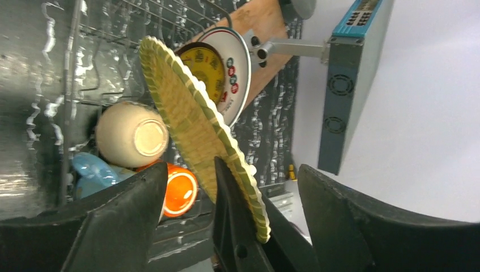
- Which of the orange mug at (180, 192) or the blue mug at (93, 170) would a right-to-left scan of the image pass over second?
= the blue mug
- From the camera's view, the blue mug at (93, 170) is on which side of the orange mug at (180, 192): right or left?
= left
